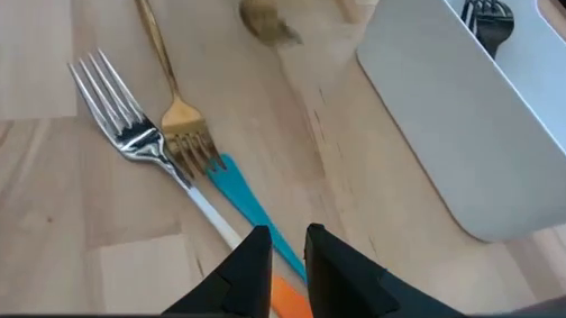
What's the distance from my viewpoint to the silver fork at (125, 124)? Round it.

The silver fork at (125, 124) appears at a camera distance of 0.20 m.

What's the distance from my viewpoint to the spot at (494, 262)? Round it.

The spot at (494, 262) appears at a camera distance of 0.24 m.

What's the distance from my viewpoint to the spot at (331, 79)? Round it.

The spot at (331, 79) appears at a camera distance of 0.28 m.

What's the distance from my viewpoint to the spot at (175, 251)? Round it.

The spot at (175, 251) appears at a camera distance of 0.18 m.

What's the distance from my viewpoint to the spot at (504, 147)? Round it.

The spot at (504, 147) appears at a camera distance of 0.20 m.

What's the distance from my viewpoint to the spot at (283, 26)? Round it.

The spot at (283, 26) appears at a camera distance of 0.29 m.

